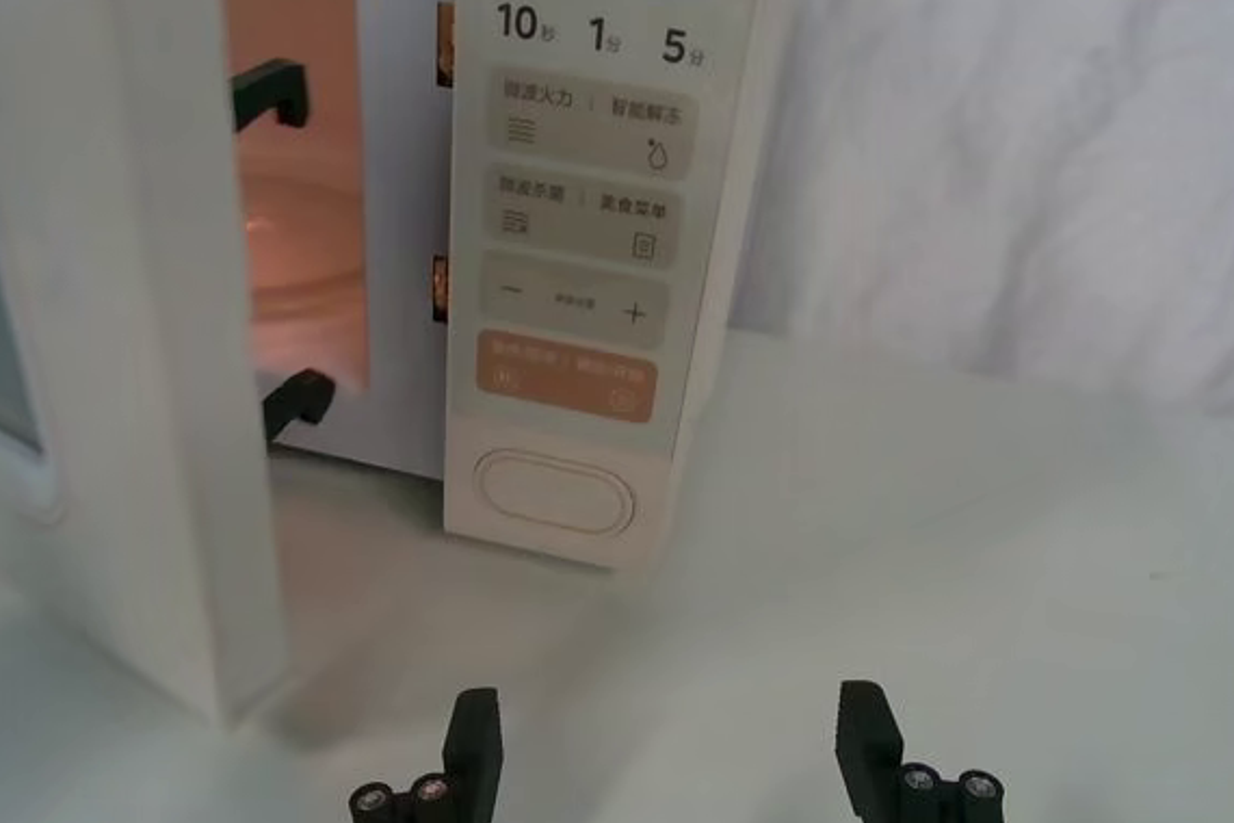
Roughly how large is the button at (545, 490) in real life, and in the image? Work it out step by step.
Physical size ≈ 5.7 cm
Endpoints: (475, 475), (633, 510)
Size in the image = sqrt((633 - 475)^2 + (510 - 475)^2) = 162 px
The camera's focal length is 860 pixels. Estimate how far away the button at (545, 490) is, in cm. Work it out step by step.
Distance = focal length * physical size / size in the image = 860 * 5.7 / 162 = 30.3 cm
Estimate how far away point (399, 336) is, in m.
0.295
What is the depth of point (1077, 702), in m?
0.304
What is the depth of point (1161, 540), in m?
0.399
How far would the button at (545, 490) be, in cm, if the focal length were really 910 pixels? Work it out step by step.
Distance = focal length * physical size / size in the image = 910 * 5.7 / 162 = 32.0 cm
